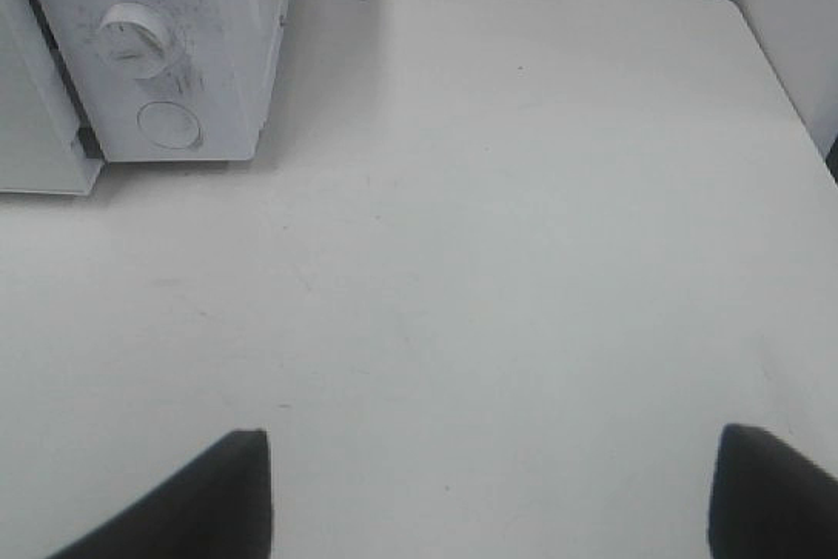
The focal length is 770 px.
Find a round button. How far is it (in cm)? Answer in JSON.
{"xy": [170, 123], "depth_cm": 47.5}
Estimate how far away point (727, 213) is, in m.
0.522
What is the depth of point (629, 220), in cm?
51.2
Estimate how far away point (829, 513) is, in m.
0.090
